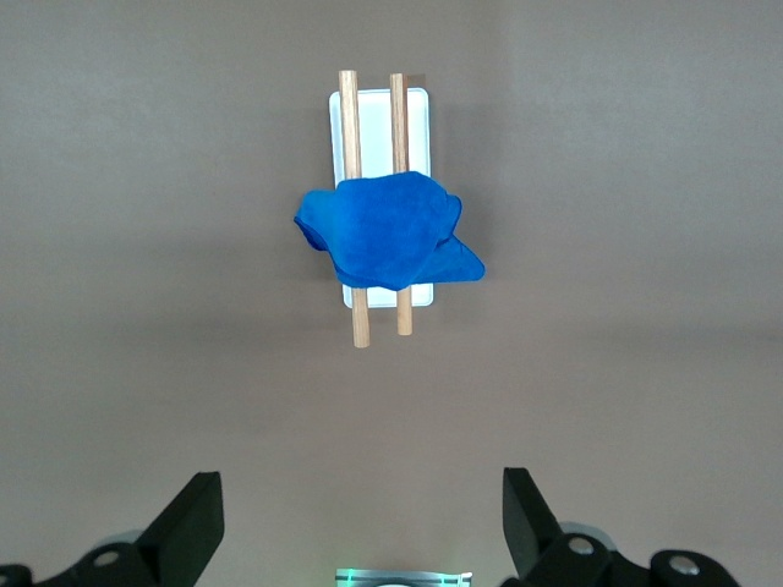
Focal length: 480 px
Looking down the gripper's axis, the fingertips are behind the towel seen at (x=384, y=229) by 25.7 centimeters.
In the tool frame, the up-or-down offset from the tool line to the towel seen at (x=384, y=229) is 10.0 centimeters up.
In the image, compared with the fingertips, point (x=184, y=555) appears lower.
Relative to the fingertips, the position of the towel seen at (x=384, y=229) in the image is higher.
